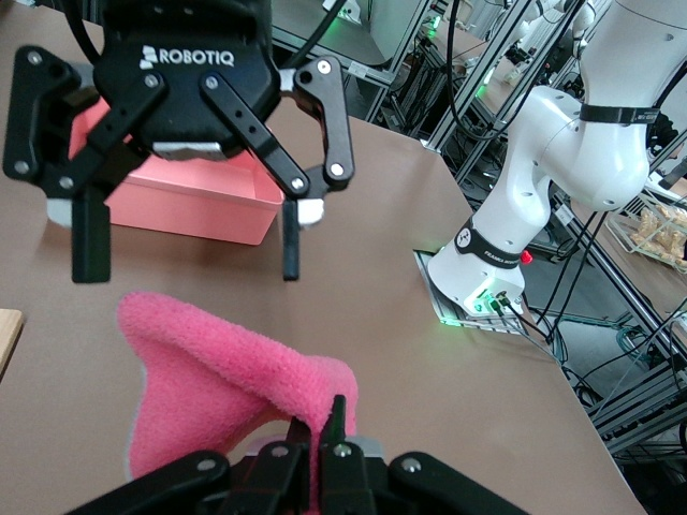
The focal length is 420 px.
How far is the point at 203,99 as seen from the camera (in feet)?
0.707

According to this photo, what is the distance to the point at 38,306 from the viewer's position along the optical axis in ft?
1.599

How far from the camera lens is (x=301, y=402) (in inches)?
5.61

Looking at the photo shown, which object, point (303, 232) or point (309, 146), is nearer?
point (303, 232)

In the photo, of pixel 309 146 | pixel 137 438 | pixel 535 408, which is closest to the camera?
pixel 137 438

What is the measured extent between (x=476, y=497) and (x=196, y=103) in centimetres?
21.2

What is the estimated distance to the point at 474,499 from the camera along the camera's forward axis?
0.314 feet

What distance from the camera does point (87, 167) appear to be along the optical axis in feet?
0.678

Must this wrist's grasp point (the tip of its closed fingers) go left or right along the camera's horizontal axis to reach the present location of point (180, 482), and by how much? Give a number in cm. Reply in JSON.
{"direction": "left", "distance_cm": 3.0}

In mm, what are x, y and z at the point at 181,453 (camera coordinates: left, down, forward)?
(61, 70, 152)

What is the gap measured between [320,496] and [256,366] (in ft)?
0.184

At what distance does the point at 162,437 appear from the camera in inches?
6.05

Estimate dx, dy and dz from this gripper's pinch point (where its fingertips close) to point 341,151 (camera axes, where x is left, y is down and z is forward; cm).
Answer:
(-0.8, -12.0, 5.5)

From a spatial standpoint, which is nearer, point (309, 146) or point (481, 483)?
point (481, 483)

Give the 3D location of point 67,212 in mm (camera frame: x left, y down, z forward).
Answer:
(140, -25, 206)

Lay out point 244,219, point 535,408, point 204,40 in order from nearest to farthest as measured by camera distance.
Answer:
point 204,40
point 244,219
point 535,408

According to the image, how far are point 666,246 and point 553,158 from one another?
1.363 meters

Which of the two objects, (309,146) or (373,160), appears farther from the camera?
(373,160)

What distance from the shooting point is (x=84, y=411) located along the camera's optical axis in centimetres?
43.1

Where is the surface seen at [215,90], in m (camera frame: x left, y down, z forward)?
(0.067, -0.088, 0.212)

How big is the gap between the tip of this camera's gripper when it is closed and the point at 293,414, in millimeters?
24

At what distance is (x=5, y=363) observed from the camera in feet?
1.418

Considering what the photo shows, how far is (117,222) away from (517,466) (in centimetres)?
70.2

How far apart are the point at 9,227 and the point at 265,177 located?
389 mm

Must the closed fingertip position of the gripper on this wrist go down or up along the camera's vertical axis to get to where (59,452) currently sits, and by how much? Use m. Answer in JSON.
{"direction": "down", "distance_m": 0.122}

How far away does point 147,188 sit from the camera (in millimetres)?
579

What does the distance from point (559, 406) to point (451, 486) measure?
776mm
